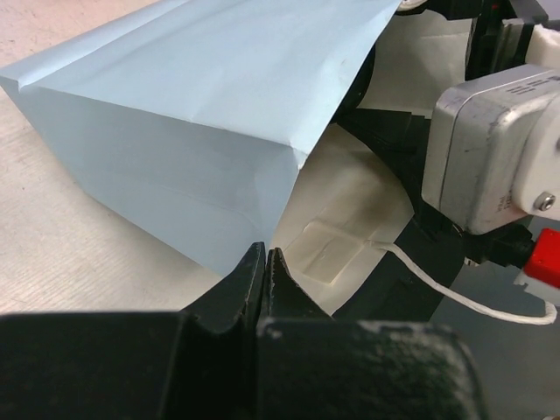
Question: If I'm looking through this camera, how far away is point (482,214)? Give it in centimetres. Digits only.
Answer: 10.0

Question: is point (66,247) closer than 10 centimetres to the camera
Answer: No

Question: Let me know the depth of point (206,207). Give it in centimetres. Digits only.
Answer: 16.9

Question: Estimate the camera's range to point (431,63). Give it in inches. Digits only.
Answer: 8.8

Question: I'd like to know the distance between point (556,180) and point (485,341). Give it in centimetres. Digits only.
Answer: 49.3

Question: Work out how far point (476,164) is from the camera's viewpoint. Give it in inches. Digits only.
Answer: 3.7

